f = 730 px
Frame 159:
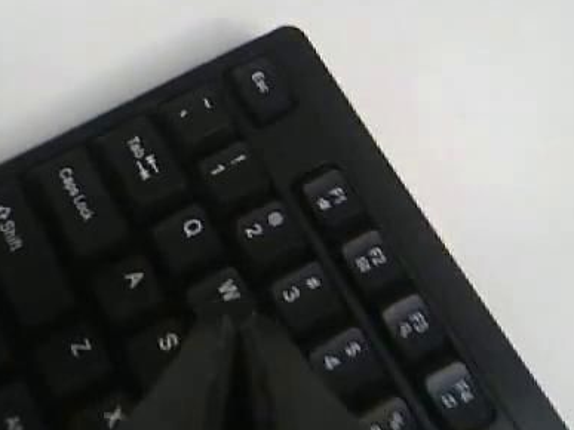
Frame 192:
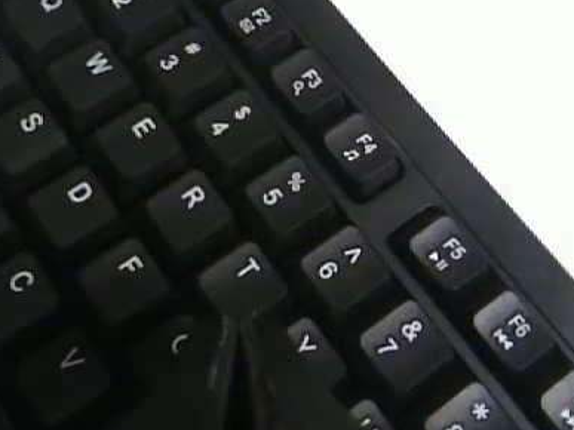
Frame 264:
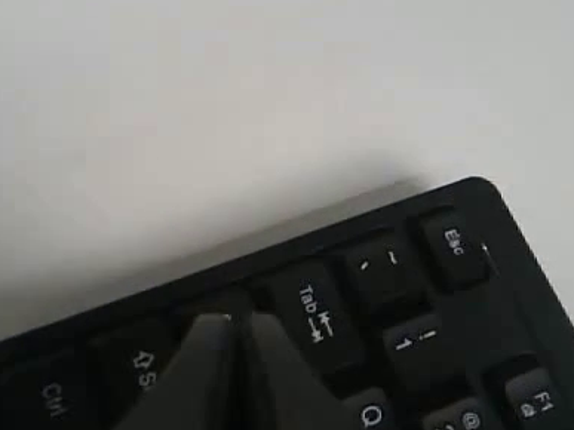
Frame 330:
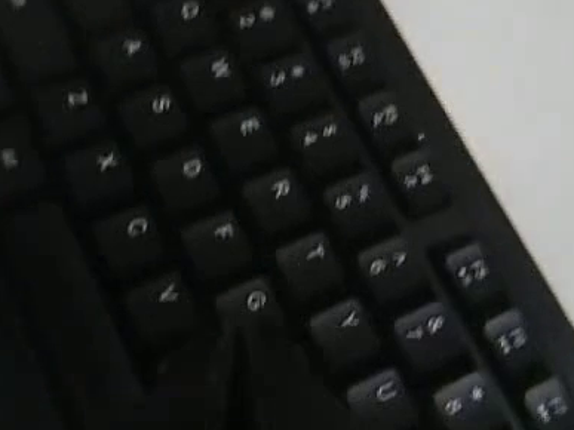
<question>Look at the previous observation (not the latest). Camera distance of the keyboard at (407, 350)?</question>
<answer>16 cm</answer>
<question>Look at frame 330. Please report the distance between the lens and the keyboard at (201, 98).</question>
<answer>19 cm</answer>
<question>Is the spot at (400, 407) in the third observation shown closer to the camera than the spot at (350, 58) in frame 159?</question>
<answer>yes</answer>
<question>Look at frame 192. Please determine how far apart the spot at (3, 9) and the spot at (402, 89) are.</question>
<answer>9 cm</answer>
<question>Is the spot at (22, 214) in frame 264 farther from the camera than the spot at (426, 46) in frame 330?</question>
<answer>no</answer>
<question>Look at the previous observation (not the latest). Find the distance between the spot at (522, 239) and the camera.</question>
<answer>18 cm</answer>
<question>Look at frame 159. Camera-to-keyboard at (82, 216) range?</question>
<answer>18 cm</answer>
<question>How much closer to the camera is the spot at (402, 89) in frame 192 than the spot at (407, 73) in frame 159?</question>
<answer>6 cm</answer>
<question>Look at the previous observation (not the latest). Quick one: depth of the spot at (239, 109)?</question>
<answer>19 cm</answer>
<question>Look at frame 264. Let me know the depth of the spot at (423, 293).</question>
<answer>17 cm</answer>
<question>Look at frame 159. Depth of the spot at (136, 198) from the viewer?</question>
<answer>19 cm</answer>
